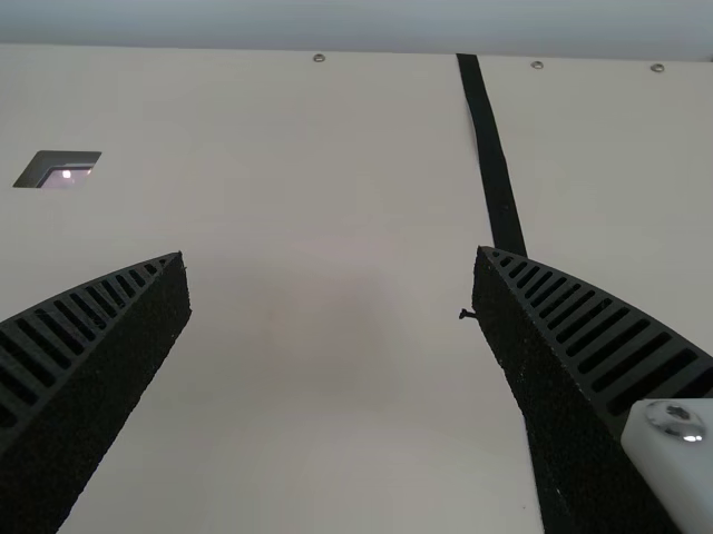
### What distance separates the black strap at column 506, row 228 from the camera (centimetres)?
36.2

